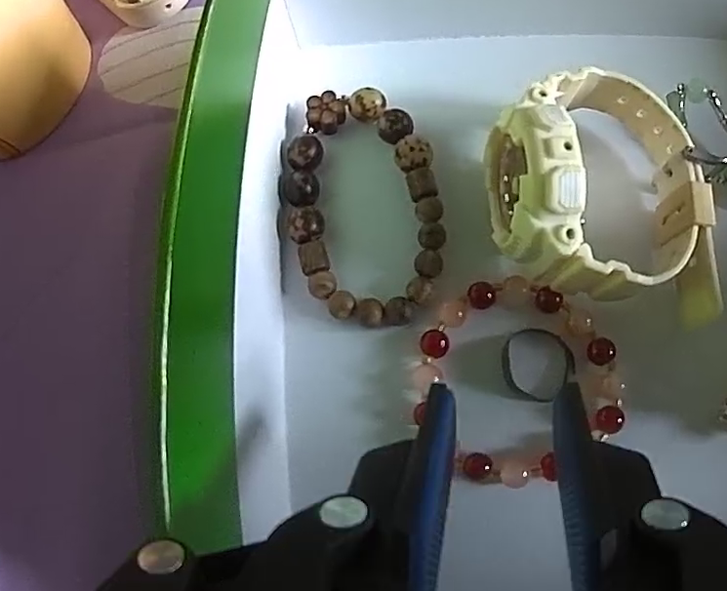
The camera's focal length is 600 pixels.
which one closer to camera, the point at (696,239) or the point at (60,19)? the point at (696,239)
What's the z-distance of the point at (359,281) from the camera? 17.1 cm
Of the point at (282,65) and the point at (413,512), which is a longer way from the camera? the point at (282,65)
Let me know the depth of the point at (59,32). 19.4 cm
